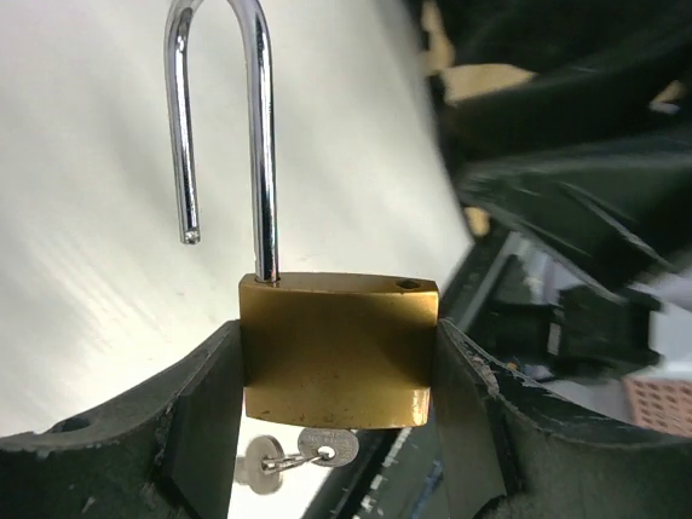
point <56, 261> distance from viewpoint: 22 centimetres
straight-line distance point <163, 128> to point <461, 29>: 26 centimetres
camera depth of point <209, 301>: 28 centimetres
sensor-to-point <163, 128> distance: 27 centimetres
point <226, 461> depth: 11 centimetres
farther from camera (point <461, 29> vs point <295, 342>): point <461, 29>
